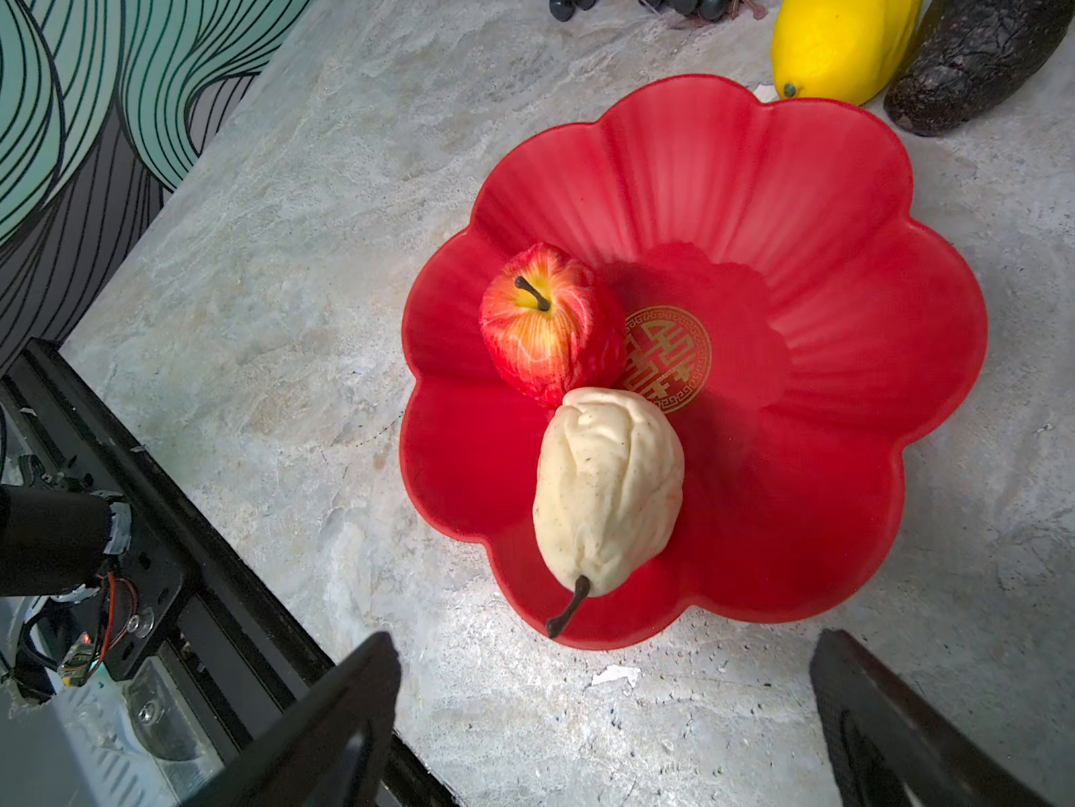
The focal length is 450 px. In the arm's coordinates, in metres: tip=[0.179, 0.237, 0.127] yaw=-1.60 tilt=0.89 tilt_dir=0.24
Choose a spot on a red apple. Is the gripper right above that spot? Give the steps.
Red apple: pixel (552, 321)
Where the gripper would land: (662, 630)
Offset right in the picture ≈ -0.037 m
Offset up in the picture ≈ 0.110 m
Picture right, in the arm's axes = (cos(yaw), sin(yaw)) = (cos(-1.60), sin(-1.60)) = (-0.029, -1.000)
Picture up, in the arm's axes = (-sin(yaw), cos(yaw)) = (1.000, -0.029)
Move = offset right × picture right + offset up × picture up = -0.037 × (-0.029, -1.000) + 0.110 × (1.000, -0.029) = (0.111, 0.034) m
Goal = tip + move = (0.179, 0.237) + (0.111, 0.034) = (0.290, 0.271) m
Distance to move = √(0.111² + 0.034²) = 0.116 m
Lined up (within 0.02 m)? 0.116 ≥ 0.02, so no
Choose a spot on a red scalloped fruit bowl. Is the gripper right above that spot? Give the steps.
Red scalloped fruit bowl: pixel (807, 323)
Where the gripper would land: (662, 630)
Offset right in the picture ≈ 0.069 m
Offset up in the picture ≈ 0.123 m
Picture right, in the arm's axes = (cos(yaw), sin(yaw)) = (cos(-1.60), sin(-1.60)) = (-0.029, -1.000)
Picture up, in the arm's axes = (-sin(yaw), cos(yaw)) = (1.000, -0.029)
Move = offset right × picture right + offset up × picture up = 0.069 × (-0.029, -1.000) + 0.123 × (1.000, -0.029) = (0.121, -0.073) m
Goal = tip + move = (0.179, 0.237) + (0.121, -0.073) = (0.300, 0.164) m
Distance to move = √(0.121² + (-0.073)²) = 0.141 m
Lined up (within 0.02 m)? 0.141 ≥ 0.02, so no
